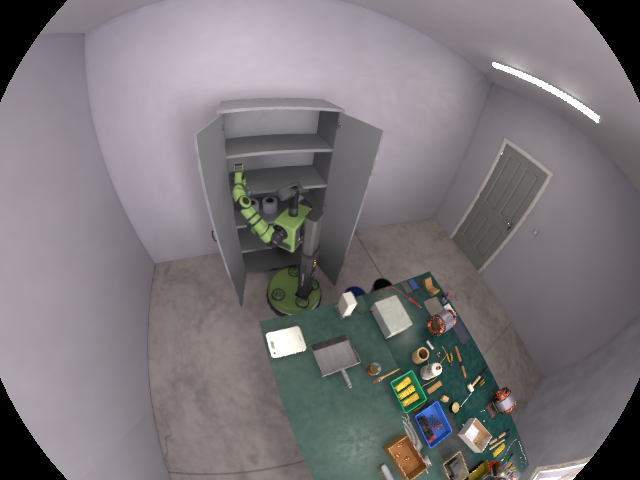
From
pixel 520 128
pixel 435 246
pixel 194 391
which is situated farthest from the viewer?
pixel 435 246

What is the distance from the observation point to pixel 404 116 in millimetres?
1966

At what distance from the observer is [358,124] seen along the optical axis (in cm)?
124.3

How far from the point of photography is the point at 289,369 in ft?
3.480

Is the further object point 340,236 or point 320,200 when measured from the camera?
point 320,200

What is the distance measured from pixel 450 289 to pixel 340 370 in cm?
228.3

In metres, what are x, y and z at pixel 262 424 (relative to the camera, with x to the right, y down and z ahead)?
(-0.495, 1.588, 1.266)

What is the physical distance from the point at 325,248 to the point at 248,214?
1118 millimetres

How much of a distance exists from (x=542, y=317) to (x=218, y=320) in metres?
4.290

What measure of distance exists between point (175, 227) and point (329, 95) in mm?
2117

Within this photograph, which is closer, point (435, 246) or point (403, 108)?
point (403, 108)

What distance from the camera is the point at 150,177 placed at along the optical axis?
1481mm

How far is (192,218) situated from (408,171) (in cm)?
278.7

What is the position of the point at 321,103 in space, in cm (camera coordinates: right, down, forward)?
(1.2, -107.1, 140.9)

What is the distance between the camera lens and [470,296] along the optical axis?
2490 millimetres

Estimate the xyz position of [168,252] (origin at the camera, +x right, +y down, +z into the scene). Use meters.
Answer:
(-1.914, 0.158, 2.173)

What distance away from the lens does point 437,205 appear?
349.8cm

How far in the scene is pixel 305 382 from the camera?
1017 mm

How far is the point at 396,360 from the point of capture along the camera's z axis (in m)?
1.156

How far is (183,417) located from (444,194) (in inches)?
189.59

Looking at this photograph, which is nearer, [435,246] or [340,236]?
[340,236]

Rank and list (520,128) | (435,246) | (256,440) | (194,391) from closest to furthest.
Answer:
(256,440)
(194,391)
(520,128)
(435,246)

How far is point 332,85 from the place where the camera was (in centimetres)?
152.6
